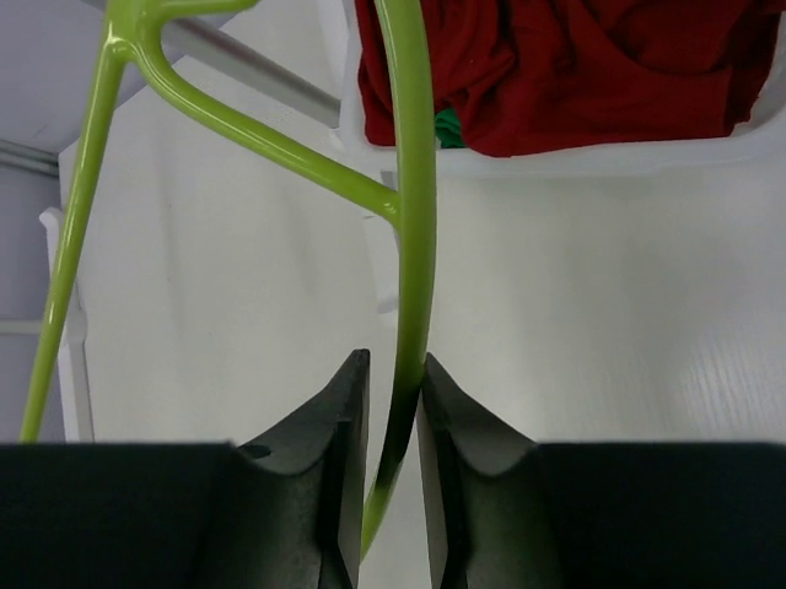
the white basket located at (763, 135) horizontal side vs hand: right
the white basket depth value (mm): 211
